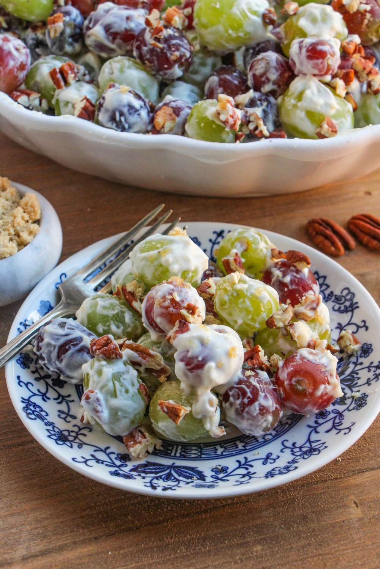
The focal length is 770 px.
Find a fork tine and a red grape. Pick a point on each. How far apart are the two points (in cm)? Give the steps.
Fork tine: at (118, 244), depth ~ 30.3 cm
Red grape: at (308, 381), depth ~ 24.1 cm
Offset across the image ~ 8.0 cm
Depth offset = 30.3 - 24.1 = 6.2 cm
Distance = sqrt(offset across the image**2 + depth offset**2) = sqrt(8.0**2 + 6.2**2) = 10.1 cm
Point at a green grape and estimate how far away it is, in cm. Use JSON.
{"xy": [168, 259], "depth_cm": 25.7}
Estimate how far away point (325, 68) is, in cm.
30.9
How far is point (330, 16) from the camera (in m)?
0.319
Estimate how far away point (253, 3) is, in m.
0.319
